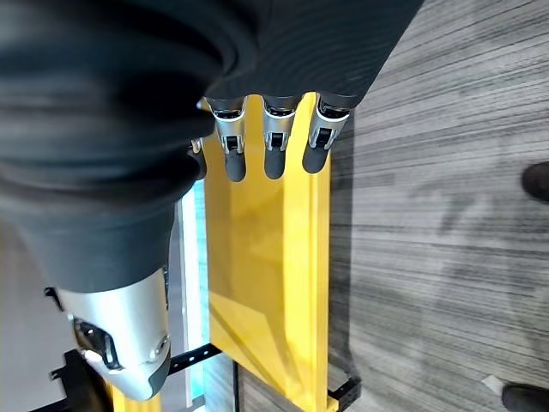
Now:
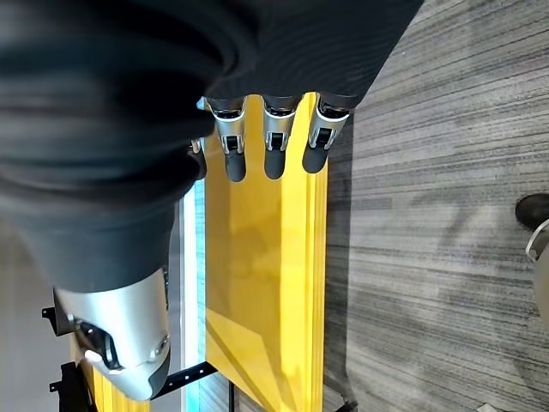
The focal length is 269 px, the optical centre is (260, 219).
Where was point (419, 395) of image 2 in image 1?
[423, 369]
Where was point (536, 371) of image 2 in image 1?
[542, 341]
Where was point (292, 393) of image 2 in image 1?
[297, 370]
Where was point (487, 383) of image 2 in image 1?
[492, 354]
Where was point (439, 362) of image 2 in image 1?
[443, 336]
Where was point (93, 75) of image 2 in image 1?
on the gripper
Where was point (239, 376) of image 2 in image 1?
[244, 355]
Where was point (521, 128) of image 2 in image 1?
[526, 95]
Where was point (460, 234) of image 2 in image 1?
[464, 207]
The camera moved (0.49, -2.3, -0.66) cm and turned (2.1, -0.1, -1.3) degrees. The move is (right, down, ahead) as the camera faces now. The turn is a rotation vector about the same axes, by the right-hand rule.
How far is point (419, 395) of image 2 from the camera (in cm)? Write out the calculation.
In image 1: (423, 369)
Lens distortion: small
With the camera's turn undone = (423, 369) rotated by (-2.1, 0.1, 1.3) degrees = (424, 386)
Disparity in y = 386 - 395 = -9 px, too small to triangulate
Estimated depth ≈ 55.8 cm
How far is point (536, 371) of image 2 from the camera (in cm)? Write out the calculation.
In image 1: (542, 341)
Lens distortion: too large to triangulate
Estimated depth ≈ 43.1 cm
